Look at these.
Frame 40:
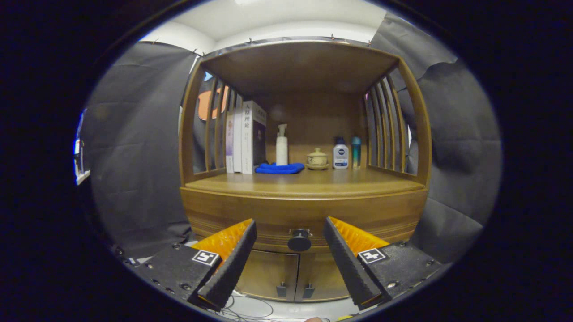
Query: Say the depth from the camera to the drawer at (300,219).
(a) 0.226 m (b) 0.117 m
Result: a
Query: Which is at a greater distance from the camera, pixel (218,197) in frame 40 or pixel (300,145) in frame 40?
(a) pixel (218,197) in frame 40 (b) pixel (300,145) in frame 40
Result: b
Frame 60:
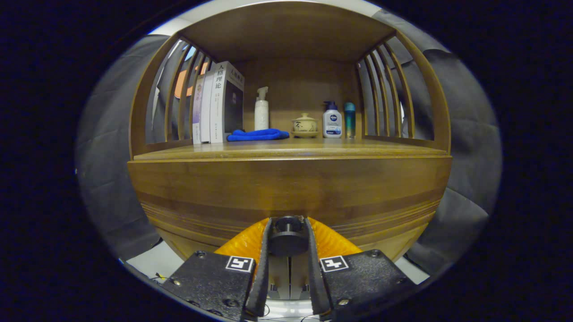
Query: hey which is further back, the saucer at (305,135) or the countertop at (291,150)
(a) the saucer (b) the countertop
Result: a
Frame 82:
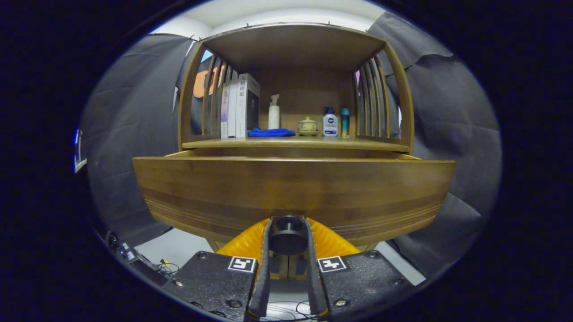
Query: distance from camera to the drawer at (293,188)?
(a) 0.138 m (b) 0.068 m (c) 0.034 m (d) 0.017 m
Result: a
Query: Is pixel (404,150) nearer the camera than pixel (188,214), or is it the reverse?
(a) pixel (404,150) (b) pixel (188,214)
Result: b
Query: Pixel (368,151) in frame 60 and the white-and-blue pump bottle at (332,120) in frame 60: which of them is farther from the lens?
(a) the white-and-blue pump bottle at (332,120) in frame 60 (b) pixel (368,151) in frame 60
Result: a
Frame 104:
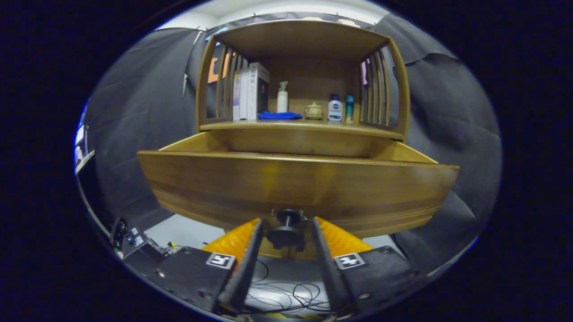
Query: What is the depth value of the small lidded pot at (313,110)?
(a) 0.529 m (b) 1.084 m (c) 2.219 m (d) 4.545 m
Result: a
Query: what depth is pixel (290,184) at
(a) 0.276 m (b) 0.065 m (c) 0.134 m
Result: c
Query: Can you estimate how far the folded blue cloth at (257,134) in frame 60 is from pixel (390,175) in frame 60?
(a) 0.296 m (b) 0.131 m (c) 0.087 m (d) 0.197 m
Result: a
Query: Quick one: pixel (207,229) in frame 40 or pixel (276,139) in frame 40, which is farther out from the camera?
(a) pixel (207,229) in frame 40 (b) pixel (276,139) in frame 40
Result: b
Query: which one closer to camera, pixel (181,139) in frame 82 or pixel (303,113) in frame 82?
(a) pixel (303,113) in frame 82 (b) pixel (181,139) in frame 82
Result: b
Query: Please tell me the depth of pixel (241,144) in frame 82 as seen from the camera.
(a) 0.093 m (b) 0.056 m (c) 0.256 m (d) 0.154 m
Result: c
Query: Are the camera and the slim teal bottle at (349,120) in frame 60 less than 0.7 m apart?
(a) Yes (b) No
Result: a
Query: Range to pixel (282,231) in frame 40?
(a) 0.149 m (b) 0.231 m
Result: b
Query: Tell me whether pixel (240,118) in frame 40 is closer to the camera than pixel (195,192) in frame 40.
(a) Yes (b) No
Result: b
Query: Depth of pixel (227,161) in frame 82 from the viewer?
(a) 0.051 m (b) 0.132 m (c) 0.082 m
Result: b
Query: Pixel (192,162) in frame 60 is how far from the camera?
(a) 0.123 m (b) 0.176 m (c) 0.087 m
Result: a
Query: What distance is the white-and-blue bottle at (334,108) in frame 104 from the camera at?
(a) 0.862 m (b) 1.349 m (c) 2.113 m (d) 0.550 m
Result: d
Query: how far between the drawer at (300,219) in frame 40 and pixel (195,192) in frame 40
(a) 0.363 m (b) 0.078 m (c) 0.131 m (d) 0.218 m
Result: d
